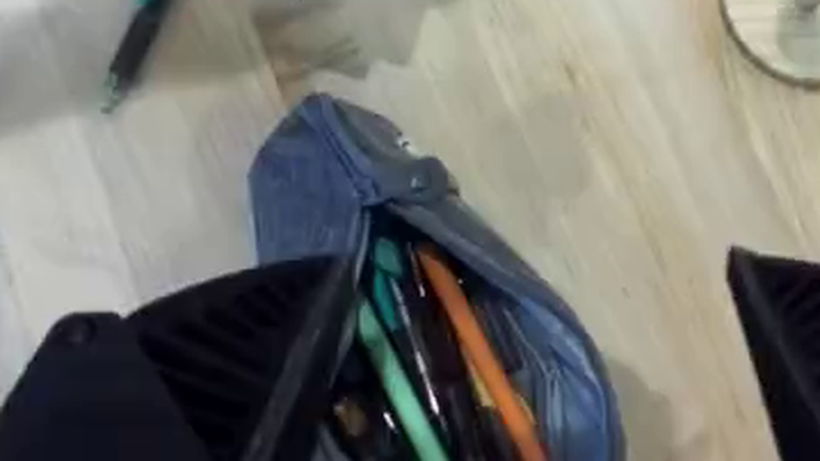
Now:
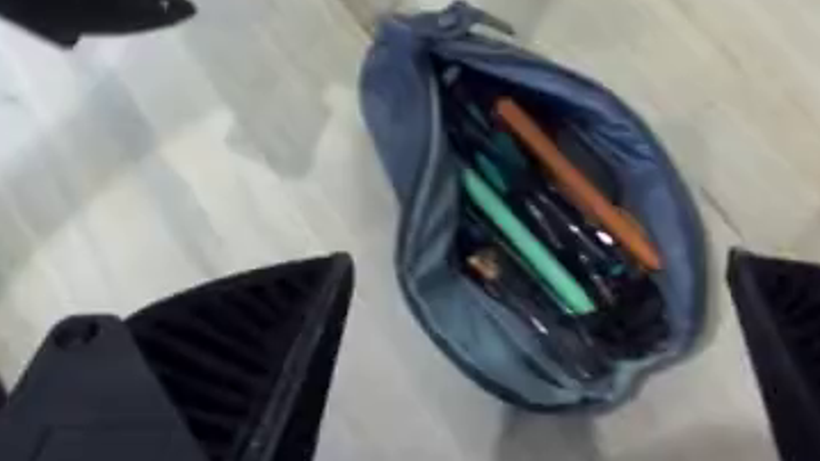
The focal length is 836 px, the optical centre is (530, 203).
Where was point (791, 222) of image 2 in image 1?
[669, 440]
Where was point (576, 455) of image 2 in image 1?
out of view
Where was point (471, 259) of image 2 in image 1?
[337, 402]
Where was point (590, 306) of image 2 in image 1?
out of view
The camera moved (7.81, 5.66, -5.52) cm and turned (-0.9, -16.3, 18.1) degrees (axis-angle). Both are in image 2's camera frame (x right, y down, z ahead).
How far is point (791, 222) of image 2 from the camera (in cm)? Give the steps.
Same point in image 1: (669, 440)
Lens distortion: small
Corrected for the turn = (669, 440) rotated by (0.9, 16.3, -18.1) degrees = (1003, 350)
Disparity in x = 1003 - 791 = 212 px
Pixels from centre = 1003 - 530 = 473 px
Depth = (focal length * move right - pixels from centre * move ahead) / disparity = (836 * 7.81 - 473 * (-5.52)) / 212 = (6529.16 - (-2610.96)) / 212 = 9140.12 / 212 = 43.1 cm
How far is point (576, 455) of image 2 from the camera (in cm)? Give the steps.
Same point in image 1: out of view, so can't triangulate
Depth: about 42.1 cm
